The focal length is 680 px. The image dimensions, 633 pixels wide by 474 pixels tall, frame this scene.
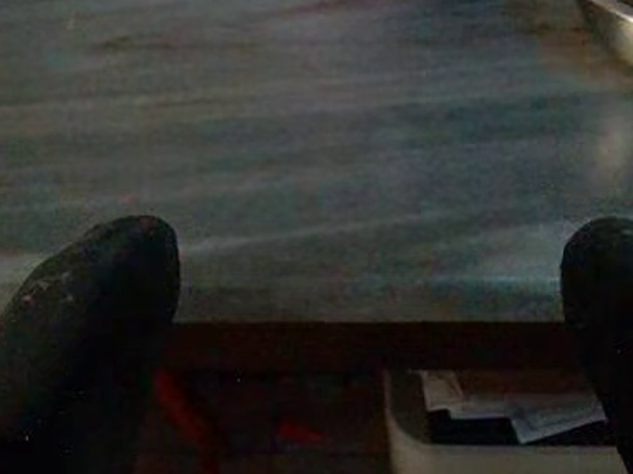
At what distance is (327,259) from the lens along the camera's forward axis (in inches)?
6.55

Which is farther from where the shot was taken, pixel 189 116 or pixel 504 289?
pixel 189 116

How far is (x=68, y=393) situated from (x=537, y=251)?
0.126 metres

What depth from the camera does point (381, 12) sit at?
254mm

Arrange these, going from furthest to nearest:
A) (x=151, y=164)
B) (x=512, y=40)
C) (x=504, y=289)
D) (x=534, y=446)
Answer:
(x=534, y=446) > (x=512, y=40) > (x=151, y=164) > (x=504, y=289)

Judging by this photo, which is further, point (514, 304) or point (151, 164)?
point (151, 164)

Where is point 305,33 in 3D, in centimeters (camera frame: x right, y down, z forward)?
(-0.4, -7.4, 24.6)

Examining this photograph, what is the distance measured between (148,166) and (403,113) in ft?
0.255

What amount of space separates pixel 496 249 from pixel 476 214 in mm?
13

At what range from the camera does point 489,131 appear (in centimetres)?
19.8

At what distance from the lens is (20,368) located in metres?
0.063

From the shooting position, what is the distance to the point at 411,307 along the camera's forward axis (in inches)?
6.41

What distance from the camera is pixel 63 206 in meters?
0.187

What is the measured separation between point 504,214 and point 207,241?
7.6 centimetres

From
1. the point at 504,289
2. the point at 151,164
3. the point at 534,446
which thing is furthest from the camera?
the point at 534,446

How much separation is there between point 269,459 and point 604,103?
775 mm

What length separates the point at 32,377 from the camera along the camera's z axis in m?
0.063

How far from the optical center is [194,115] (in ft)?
0.703

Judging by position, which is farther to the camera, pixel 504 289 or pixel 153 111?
pixel 153 111

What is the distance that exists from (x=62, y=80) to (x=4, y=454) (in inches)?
7.91

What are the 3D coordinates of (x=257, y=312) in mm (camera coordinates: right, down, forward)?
(-15, 18, 168)

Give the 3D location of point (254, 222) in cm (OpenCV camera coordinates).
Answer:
(-1.6, -0.4, 17.7)

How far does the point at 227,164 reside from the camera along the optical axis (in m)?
0.195
